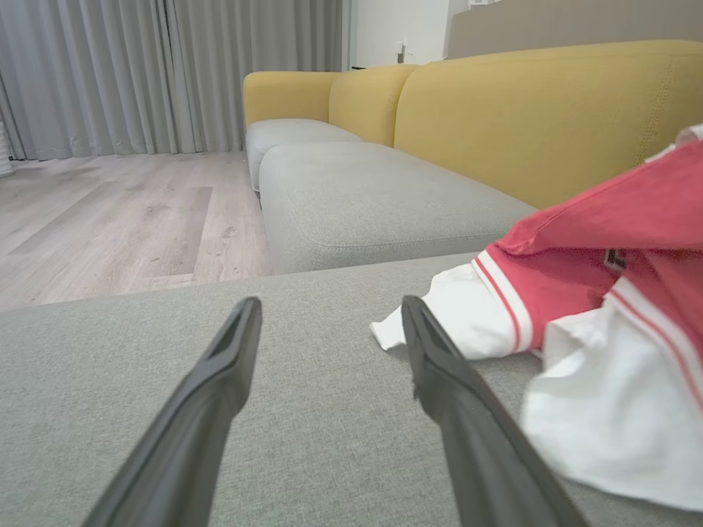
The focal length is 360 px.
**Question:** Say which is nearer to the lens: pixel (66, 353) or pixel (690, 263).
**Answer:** Pixel (690, 263)

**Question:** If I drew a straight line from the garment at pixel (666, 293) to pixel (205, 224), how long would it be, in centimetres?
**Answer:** 162.2 cm

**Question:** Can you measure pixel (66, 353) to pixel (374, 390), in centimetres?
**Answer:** 25.6 cm

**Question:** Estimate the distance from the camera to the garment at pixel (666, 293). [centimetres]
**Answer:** 22.9 cm

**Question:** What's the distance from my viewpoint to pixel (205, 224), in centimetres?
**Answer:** 159.1 cm

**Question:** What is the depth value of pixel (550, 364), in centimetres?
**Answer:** 25.9 cm

